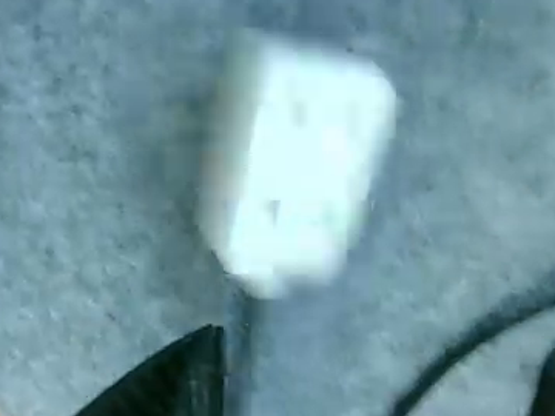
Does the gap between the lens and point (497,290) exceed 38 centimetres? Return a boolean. false
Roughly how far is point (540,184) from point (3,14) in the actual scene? I get 13.5 centimetres.
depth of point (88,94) The depth is 17.0 centimetres.
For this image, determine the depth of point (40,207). That's 18.0 centimetres.
